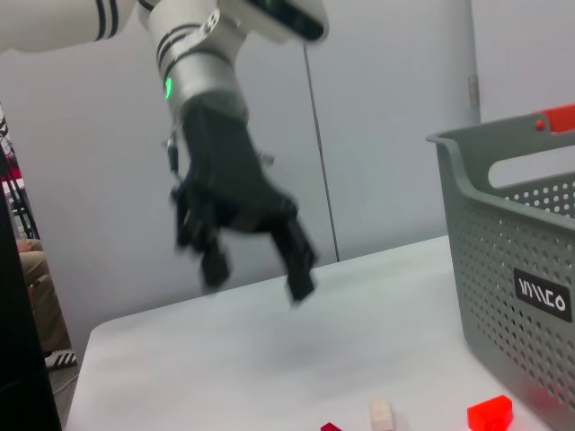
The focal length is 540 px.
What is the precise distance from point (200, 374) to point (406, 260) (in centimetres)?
33.9

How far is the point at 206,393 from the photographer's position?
0.507m

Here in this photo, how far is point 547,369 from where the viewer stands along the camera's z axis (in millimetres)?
359

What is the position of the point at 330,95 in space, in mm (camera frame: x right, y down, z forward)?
(54, -174, 775)

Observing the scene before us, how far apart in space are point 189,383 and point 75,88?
1.355ft

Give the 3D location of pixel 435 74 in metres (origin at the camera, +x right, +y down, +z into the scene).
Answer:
(0.208, -0.209, 0.798)

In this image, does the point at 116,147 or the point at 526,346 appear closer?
the point at 526,346

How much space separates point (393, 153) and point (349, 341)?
13.98 inches

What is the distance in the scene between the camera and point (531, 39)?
73.7 cm

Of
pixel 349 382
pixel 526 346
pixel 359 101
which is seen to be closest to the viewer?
pixel 526 346

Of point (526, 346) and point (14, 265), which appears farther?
point (14, 265)

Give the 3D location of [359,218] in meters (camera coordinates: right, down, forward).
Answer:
(0.102, 0.001, 0.826)

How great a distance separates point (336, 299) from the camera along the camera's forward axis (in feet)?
2.181

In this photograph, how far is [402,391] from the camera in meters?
0.454

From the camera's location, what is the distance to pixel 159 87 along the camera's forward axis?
2.381 ft

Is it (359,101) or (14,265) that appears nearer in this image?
(14,265)

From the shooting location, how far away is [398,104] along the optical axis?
2.619 ft

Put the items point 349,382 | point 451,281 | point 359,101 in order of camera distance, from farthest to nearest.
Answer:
point 359,101 > point 451,281 > point 349,382

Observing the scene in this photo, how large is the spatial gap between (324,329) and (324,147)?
30.0cm

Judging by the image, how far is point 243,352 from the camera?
57.4 cm

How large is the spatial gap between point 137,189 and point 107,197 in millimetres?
40

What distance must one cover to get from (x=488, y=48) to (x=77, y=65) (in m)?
0.557

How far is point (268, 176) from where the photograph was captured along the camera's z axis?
0.783 m
